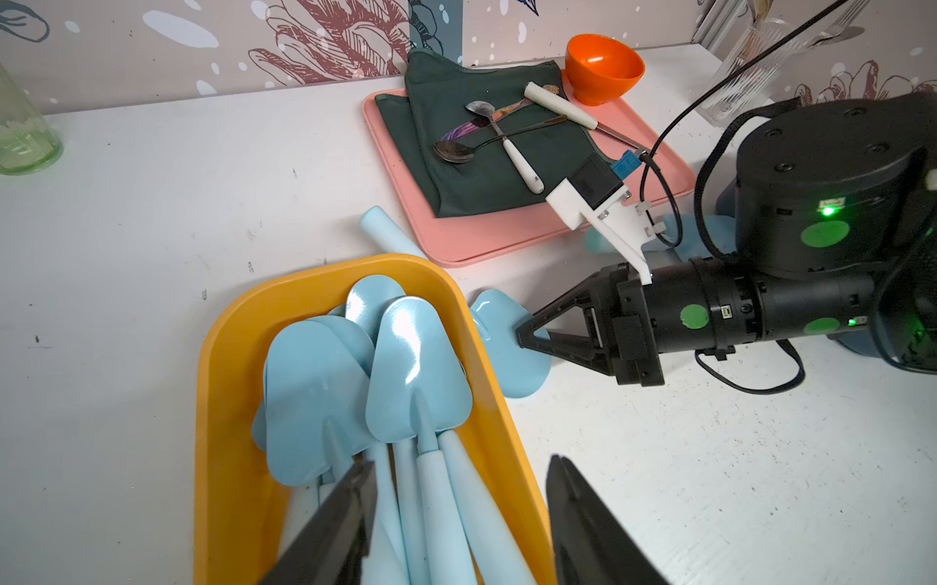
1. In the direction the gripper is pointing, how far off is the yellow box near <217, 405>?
7.7cm
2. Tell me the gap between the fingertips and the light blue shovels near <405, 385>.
13.4cm
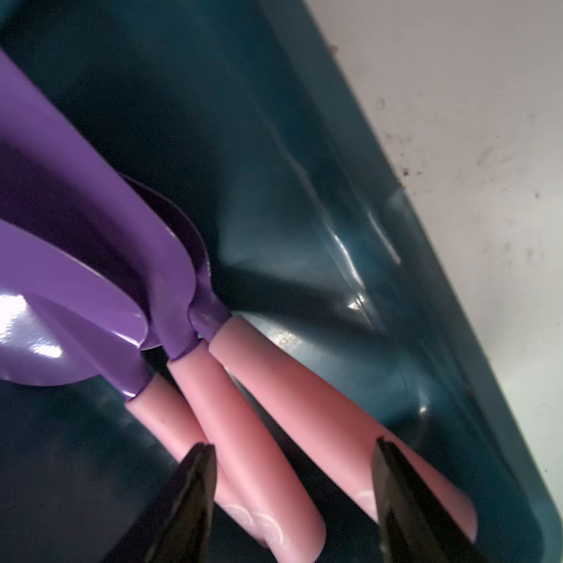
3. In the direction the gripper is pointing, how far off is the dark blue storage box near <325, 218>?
5.4cm
